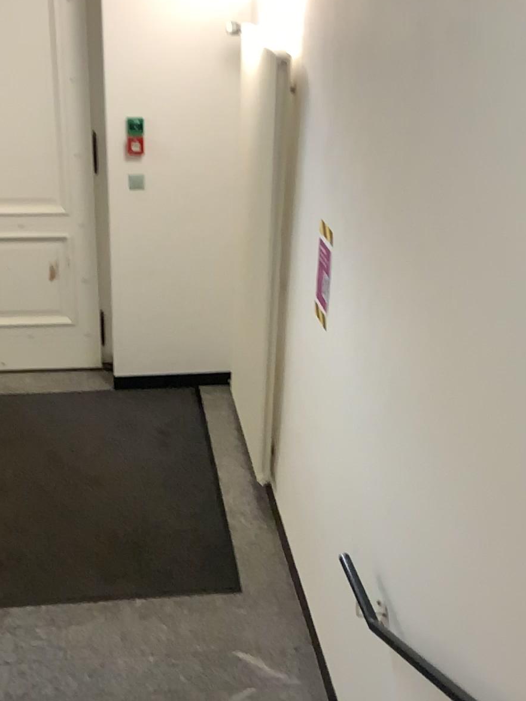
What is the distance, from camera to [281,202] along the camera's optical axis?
422 centimetres

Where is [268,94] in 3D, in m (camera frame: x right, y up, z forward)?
(0.02, 1.12, 4.22)

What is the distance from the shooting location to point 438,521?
2414 millimetres

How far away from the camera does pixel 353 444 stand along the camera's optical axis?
327 cm

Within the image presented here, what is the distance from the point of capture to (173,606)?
4.05 m

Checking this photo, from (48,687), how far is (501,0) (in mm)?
2878

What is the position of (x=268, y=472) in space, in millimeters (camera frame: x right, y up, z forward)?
(26, -618, 4858)

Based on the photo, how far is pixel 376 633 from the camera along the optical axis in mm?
3020

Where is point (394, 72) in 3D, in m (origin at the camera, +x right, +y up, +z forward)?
(0.36, 0.78, 2.73)

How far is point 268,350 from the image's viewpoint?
456 centimetres

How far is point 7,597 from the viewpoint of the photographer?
13.3 feet

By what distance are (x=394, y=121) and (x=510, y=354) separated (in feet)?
3.41

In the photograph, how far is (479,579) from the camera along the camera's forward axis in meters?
2.13

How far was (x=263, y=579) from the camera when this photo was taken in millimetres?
4213

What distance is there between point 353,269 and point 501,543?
1405mm
